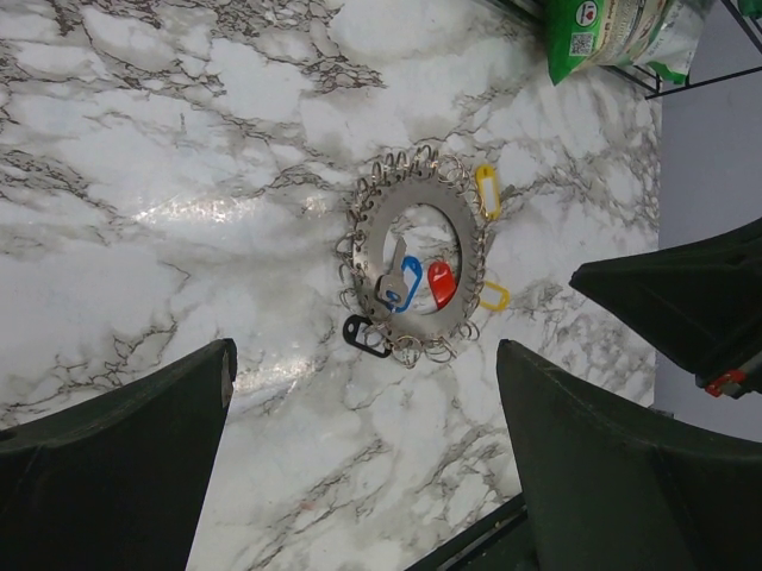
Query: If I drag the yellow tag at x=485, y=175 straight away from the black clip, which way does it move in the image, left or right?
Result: Right
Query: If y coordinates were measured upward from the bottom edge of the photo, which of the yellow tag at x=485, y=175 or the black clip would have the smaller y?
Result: The black clip
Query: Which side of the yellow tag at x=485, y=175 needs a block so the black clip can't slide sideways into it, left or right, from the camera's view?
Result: Left
